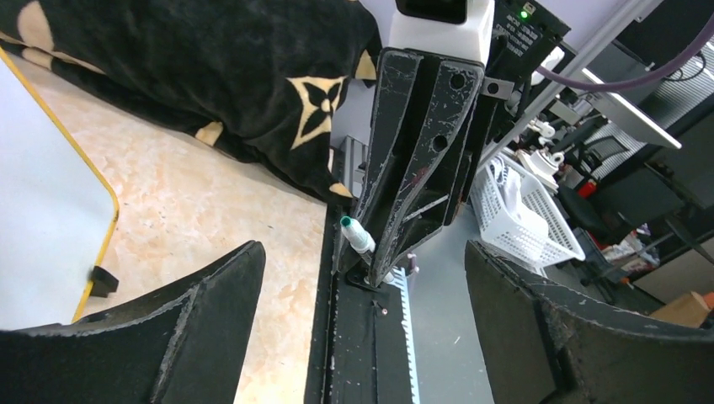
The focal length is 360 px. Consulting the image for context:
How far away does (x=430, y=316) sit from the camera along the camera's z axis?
0.587 meters

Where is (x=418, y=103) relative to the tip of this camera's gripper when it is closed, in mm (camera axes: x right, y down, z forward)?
(31, -74, 53)

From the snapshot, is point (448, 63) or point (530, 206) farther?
point (530, 206)

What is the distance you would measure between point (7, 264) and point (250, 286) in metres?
0.239

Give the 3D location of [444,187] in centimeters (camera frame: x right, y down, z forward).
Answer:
(4.9, -0.9, 21.9)

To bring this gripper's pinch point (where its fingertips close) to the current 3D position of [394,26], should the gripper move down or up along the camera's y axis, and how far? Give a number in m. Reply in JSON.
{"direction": "up", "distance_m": 0.121}

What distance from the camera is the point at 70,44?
46.6 cm

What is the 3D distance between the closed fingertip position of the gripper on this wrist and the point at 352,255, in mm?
32

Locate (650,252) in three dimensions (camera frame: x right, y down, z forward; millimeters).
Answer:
(2895, 511, 3620)

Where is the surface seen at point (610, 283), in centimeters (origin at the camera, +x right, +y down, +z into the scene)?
(243.5, 79.9, 354.8)

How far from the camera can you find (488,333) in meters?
0.120

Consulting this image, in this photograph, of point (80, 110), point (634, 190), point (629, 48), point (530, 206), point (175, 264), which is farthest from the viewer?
point (634, 190)

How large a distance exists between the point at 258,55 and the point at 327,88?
0.116 metres

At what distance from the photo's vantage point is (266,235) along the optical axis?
1.700 feet

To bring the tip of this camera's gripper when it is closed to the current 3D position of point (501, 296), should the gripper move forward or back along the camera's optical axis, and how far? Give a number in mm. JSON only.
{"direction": "back", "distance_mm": 39}

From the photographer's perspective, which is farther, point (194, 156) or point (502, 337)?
point (194, 156)

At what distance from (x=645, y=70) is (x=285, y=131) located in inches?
32.08

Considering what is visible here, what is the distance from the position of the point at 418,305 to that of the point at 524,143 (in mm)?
1141

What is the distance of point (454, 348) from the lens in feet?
1.867

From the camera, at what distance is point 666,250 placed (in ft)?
11.857

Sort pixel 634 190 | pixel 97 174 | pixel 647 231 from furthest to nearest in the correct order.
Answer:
pixel 647 231 > pixel 634 190 > pixel 97 174

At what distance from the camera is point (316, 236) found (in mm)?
573

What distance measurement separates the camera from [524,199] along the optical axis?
1046 mm

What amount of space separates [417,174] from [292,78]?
0.400 metres

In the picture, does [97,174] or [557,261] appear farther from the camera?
[557,261]

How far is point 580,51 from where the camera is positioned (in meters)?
0.718

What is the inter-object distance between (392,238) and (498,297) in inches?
2.92
